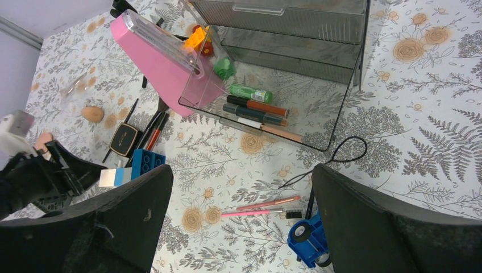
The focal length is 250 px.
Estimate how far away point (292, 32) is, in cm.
31.4
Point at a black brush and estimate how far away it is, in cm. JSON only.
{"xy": [293, 213], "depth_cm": 36.5}
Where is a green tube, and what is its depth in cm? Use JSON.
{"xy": [240, 90], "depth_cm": 38.2}
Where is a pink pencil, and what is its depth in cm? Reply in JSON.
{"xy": [253, 212], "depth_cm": 38.8}
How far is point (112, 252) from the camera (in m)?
0.082
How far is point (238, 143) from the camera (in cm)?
43.6
